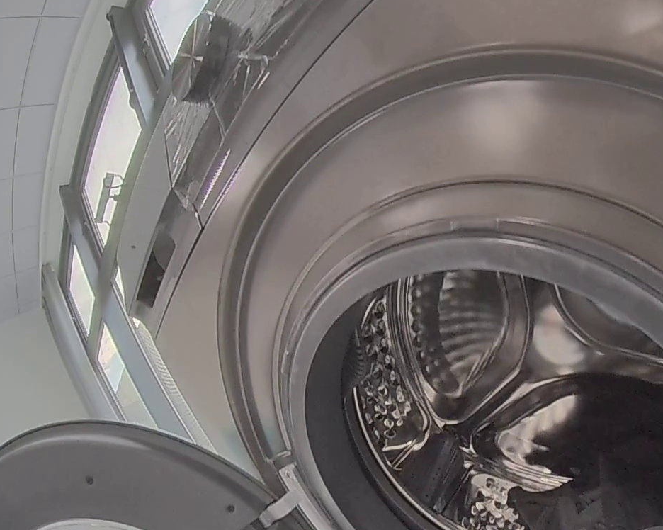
the surface at (170, 357) distance to camera (metres)	0.395
the surface at (401, 521) depth estimate (metres)	0.293
more distant of the surface at (328, 159) / the surface at (479, 443)	surface at (479, 443)
the surface at (625, 386)/the surface at (448, 137) farther from lens	surface at (625, 386)
the surface at (479, 443) → the surface at (625, 386) length (metres)	0.249
viewer distance to the surface at (256, 491) (metres)	0.299
